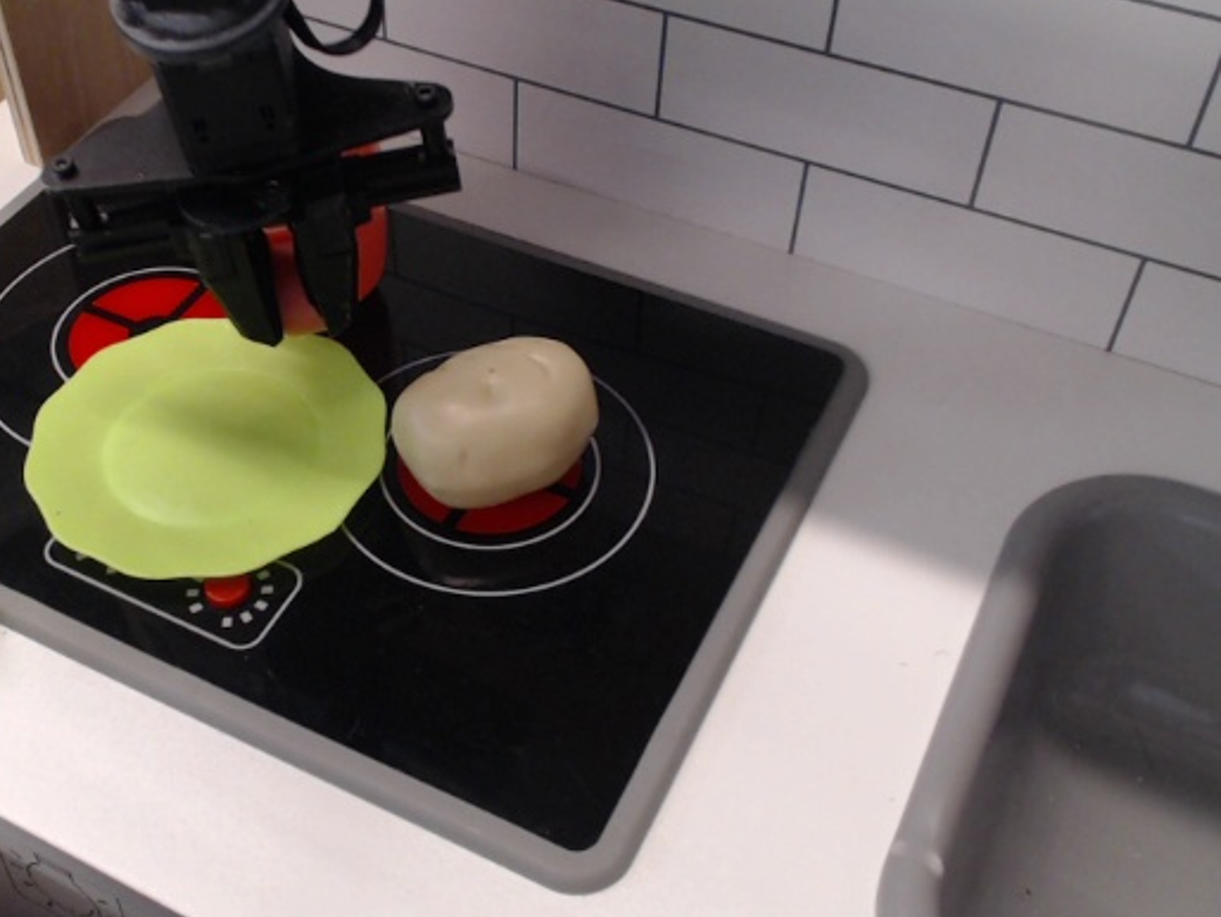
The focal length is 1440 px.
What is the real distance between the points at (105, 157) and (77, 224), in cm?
2.2
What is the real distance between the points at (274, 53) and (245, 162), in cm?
3.3
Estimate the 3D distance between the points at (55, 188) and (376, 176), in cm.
8.0
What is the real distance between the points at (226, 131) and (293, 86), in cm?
2.5
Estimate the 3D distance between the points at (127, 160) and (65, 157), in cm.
1.6
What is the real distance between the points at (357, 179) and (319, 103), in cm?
2.2
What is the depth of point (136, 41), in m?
0.32
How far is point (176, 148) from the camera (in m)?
0.36
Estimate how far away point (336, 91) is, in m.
0.36
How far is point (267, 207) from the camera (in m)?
0.37
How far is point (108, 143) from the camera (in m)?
0.36
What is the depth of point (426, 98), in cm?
35.9
